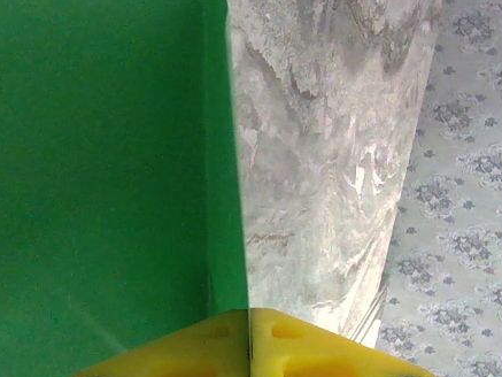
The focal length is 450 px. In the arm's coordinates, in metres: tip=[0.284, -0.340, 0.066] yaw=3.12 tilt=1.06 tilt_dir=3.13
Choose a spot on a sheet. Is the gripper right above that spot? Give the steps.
Sheet: pixel (41, 175)
Where the gripper would land: (92, 266)
Gap right in the image ≈ -0.007 m
Gap up in the image ≈ 0.028 m
Image right, in the arm's axes = (cos(yaw), sin(yaw)) = (cos(3.12), sin(3.12)) = (-1.000, 0.022)
Image up, in the arm's axes = (-sin(yaw), cos(yaw)) = (-0.022, -1.000)
Move = gap right × image right + gap up × image up = -0.007 × (-1.000, 0.022) + 0.028 × (-0.022, -1.000) = (0.006, -0.028) m
New position = tip + move = (0.284, -0.340) + (0.006, -0.028) = (0.290, -0.368) m
Length of the move = √(0.006² + (-0.028)²) = 0.029 m
Lined up (within 0.02 m)? 0.029 ≥ 0.02, so no
